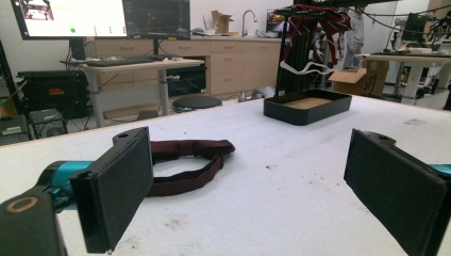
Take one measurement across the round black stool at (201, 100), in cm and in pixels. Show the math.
Actual size ≈ 31.2 cm
Edges: (172, 106), (218, 98)
Apparent size = sqrt((218 - 172)^2 + (106 - 98)^2) = 47 px
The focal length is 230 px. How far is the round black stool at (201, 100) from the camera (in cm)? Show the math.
Distance from the camera = focal length * actual size / apparent size = 230 * 31.2 / 47 = 152.7 cm
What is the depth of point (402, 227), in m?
0.07
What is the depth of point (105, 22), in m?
1.50
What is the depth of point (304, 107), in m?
0.49
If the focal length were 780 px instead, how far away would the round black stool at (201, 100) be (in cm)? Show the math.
Distance from the camera = focal length * actual size / apparent size = 780 * 31.2 / 47 = 517.8 cm
